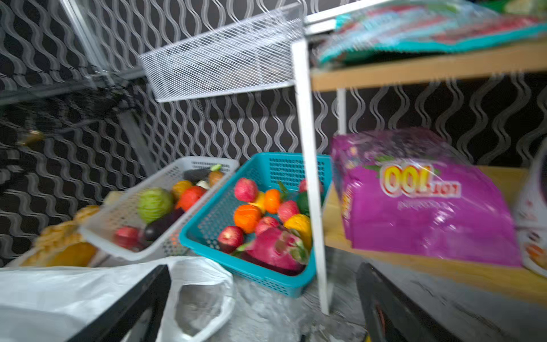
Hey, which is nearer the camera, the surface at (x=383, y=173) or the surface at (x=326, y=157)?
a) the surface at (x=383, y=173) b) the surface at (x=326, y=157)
a) the surface at (x=383, y=173)
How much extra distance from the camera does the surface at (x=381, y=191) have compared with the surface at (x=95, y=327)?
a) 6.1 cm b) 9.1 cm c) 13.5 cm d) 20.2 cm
c) 13.5 cm
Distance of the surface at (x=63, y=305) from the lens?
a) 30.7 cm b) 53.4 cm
a) 30.7 cm
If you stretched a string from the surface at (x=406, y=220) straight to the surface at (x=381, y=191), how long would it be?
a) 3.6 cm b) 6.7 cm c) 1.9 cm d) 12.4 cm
a) 3.6 cm
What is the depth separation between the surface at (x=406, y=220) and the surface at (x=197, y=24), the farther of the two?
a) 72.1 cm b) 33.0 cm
b) 33.0 cm
